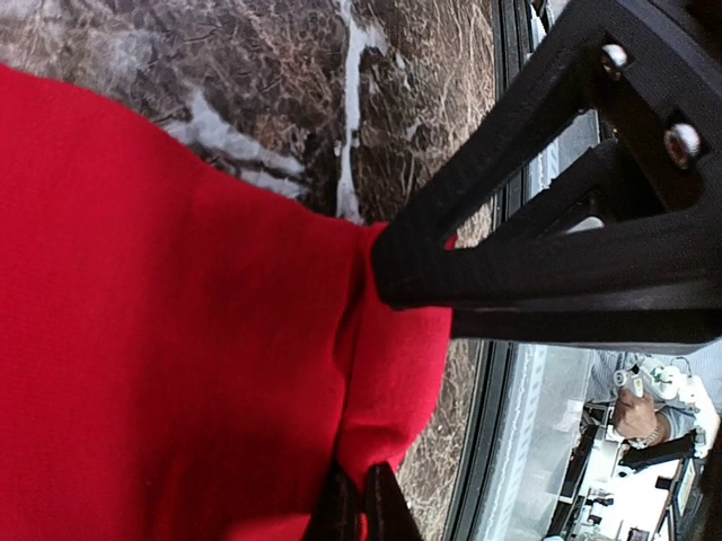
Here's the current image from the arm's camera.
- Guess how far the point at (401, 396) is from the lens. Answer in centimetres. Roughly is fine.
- 9 centimetres
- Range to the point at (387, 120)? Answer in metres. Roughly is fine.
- 0.10 metres
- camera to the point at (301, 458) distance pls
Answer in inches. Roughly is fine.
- 3 inches
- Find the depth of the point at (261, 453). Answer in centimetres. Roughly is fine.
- 8 centimetres
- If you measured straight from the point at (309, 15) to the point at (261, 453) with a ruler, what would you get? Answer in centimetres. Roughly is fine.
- 10 centimetres
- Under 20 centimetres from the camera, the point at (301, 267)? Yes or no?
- yes
